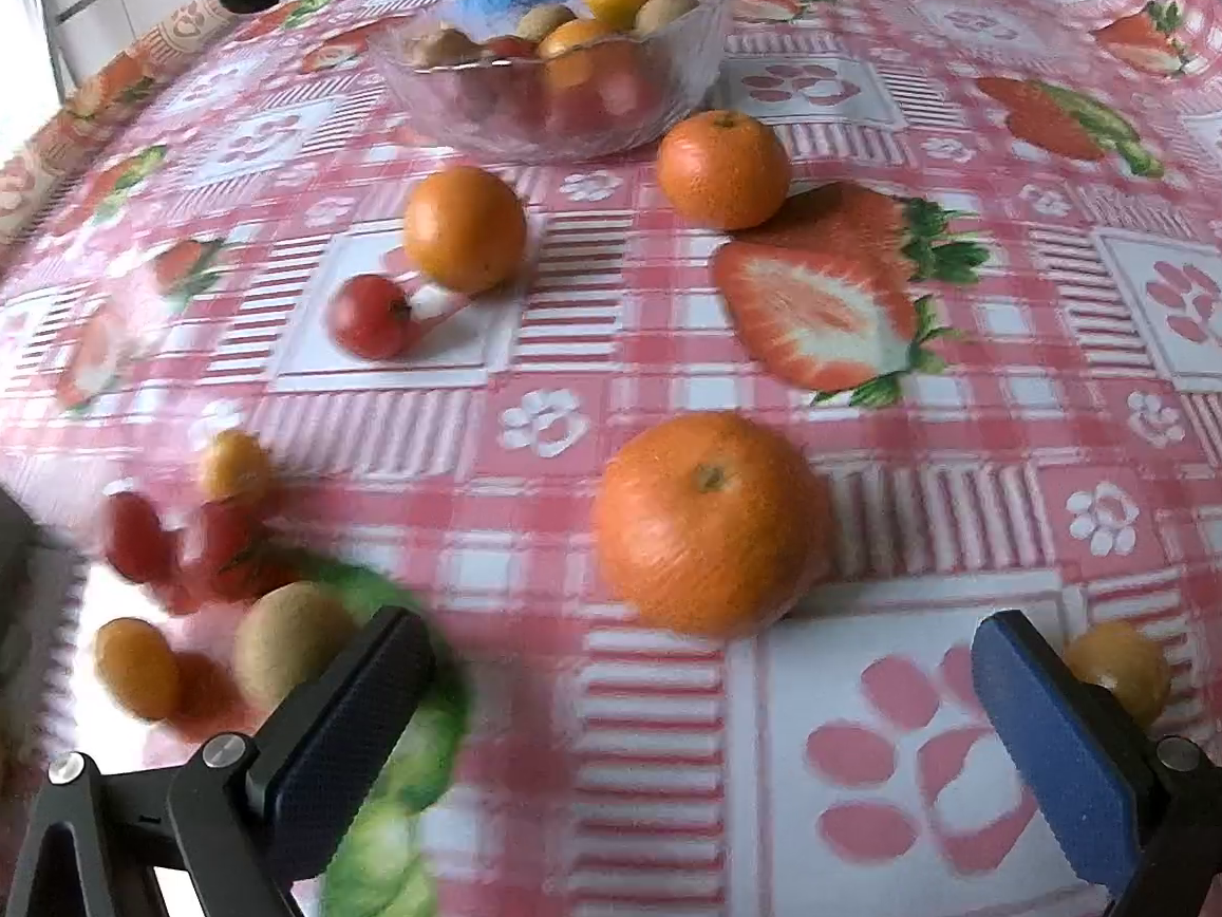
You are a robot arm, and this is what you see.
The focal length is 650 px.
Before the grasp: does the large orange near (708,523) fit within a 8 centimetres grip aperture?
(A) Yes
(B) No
A

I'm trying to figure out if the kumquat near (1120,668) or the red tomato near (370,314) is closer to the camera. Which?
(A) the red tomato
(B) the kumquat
B

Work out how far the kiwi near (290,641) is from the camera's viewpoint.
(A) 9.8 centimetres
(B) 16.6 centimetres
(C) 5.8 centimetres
A

